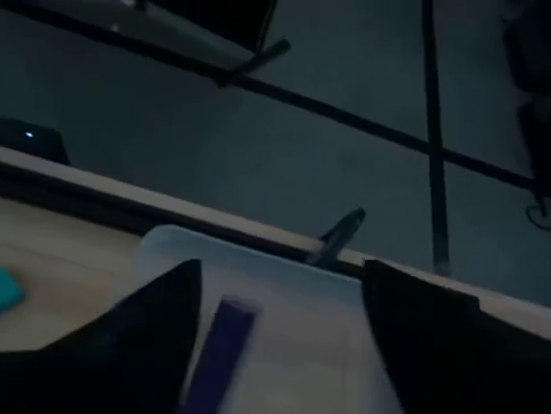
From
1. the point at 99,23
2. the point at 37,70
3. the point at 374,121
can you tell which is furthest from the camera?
the point at 374,121

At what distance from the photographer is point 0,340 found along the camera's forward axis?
9.06 inches

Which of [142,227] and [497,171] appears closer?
[142,227]

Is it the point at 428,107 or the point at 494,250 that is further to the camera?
the point at 428,107

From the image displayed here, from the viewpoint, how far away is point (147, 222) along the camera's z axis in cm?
28.6

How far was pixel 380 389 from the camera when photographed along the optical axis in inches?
10.46

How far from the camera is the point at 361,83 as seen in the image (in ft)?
5.78

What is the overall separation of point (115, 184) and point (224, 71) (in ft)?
4.42

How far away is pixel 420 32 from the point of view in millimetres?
2103

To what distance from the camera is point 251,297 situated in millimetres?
281

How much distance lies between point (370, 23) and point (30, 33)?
159.1 cm

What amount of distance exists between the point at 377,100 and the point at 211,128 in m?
0.81

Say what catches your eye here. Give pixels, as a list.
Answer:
- blurred bar [222,340]

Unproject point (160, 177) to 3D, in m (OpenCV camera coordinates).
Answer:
(-0.391, -0.098, 1.238)

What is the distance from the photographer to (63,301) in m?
0.25

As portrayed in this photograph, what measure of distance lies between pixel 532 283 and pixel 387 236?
64.8 cm

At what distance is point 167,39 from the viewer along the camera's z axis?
4.917 ft

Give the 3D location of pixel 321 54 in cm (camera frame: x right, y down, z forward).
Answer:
(21.4, -71.2, 176.8)
